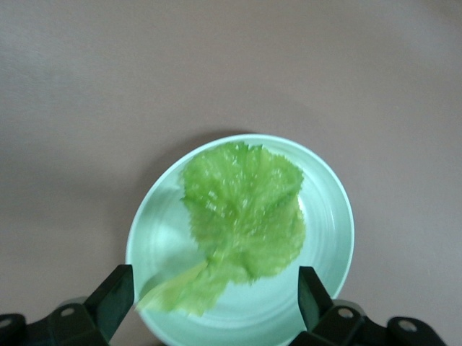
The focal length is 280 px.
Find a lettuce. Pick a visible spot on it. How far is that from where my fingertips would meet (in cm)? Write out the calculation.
Where the fingertips would meet: at (215, 281), depth: about 16.4 cm
Lettuce: at (242, 215), depth: about 23.5 cm
Ahead = object depth - fingertip depth = 23.5 - 16.4 = 7.1 cm
Right of the fingertips: about 1.8 cm
Down from the fingertips: about -2.9 cm
Distance = sqrt(ahead^2 + right^2 + down^2) = sqrt(7.1^2 + 1.8^2 + (-2.9)^2) = 7.9 cm
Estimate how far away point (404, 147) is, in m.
0.29
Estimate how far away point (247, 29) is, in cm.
23.1
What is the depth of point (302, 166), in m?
0.24
